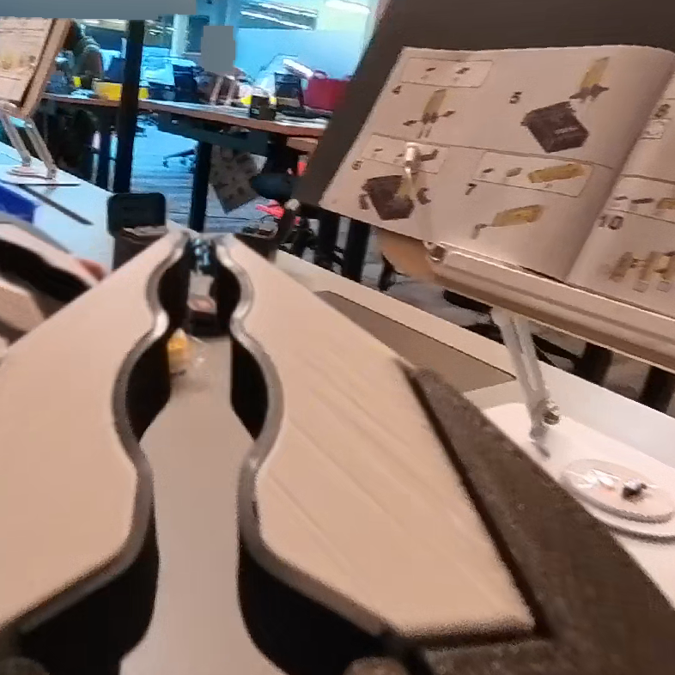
Please report how much more distance separates the camera from the point at (626, 292) than from the point at (514, 501). Report lengths in inches.
=> 11.0 in, approximately.
Please report how much more distance separates the camera from the point at (516, 342) than from the point at (404, 567). Report lengths in inches.
=> 15.6 in, approximately.
I need the actual distance from the point at (516, 342) to the point at (404, 567), not the on-screen one. Report lengths in inches.
=> About 16.1 in apart.
How far are the point at (514, 501) and the point at (626, 292) from each other? Report lengths in inches.
=> About 12.0 in, straight-line.
